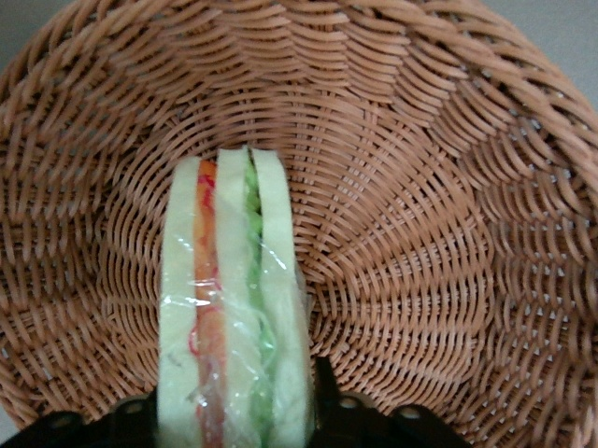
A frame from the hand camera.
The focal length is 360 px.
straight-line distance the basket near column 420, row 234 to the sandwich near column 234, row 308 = 9.9 centimeters
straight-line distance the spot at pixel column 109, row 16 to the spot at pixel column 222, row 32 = 3.9 centimeters
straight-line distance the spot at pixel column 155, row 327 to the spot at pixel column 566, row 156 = 20.8 centimeters
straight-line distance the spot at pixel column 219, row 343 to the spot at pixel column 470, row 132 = 12.4 centimeters
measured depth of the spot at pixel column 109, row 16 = 12.4 centimeters
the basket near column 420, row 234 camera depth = 17.5 centimeters
